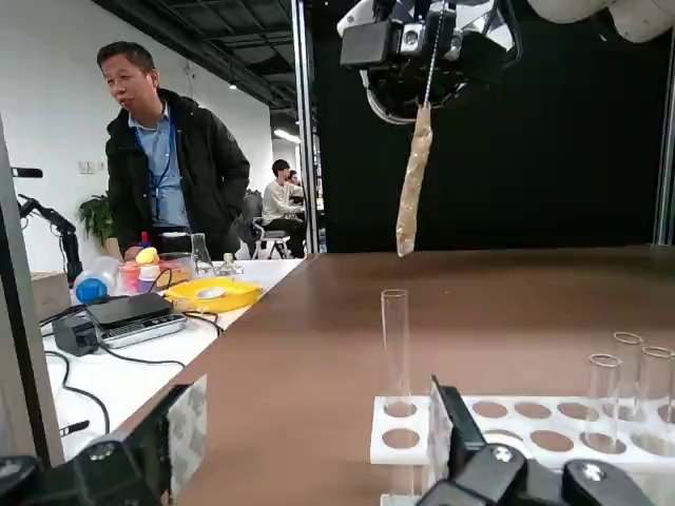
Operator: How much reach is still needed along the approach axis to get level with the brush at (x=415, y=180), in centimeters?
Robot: 18.5 cm
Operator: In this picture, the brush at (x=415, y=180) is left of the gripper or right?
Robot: Right
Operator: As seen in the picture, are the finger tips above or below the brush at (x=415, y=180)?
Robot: Below
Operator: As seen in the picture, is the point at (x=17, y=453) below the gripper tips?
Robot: Yes
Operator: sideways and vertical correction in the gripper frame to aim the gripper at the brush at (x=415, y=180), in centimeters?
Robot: Right 6.5 cm / up 9.0 cm
